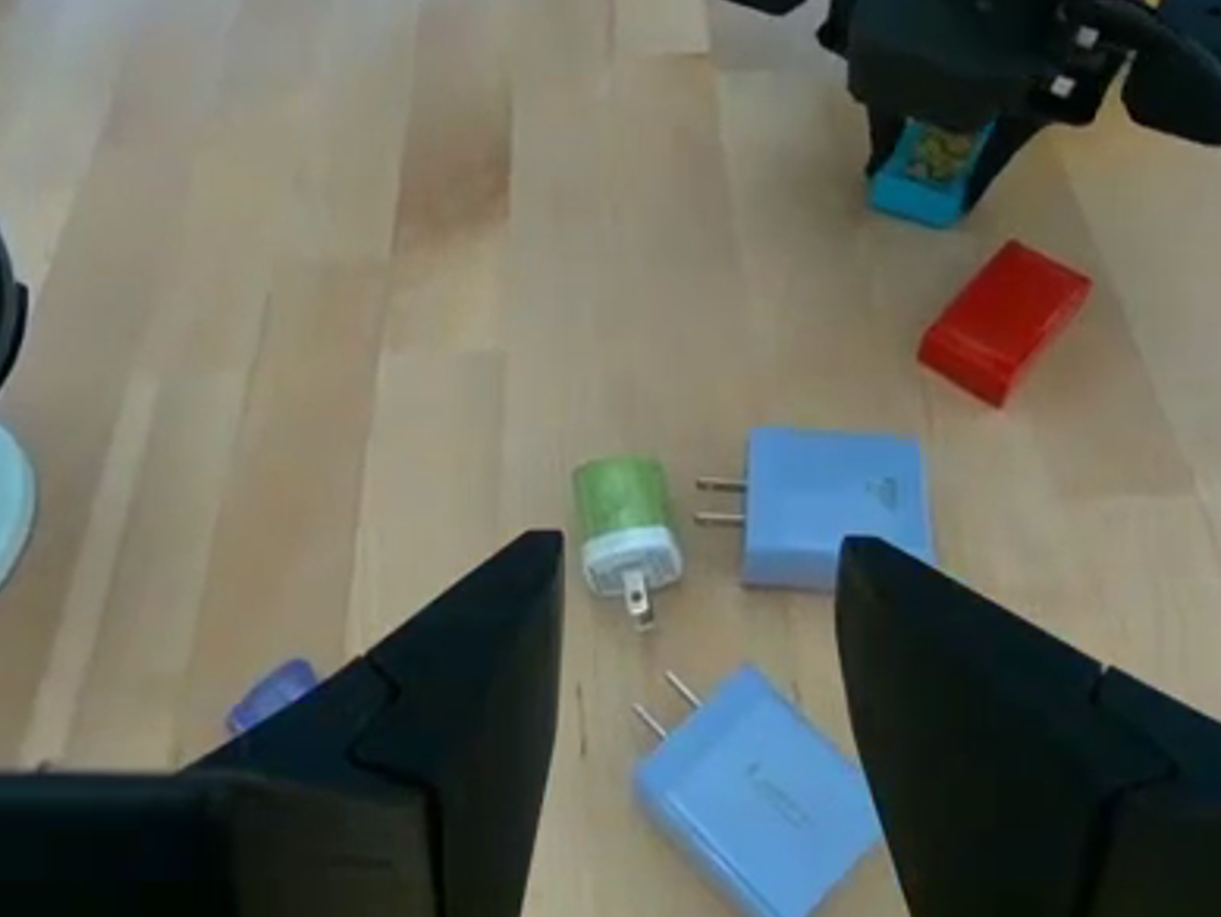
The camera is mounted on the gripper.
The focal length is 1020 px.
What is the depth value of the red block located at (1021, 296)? 0.37 m.
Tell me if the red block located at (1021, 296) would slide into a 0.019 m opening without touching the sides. No.
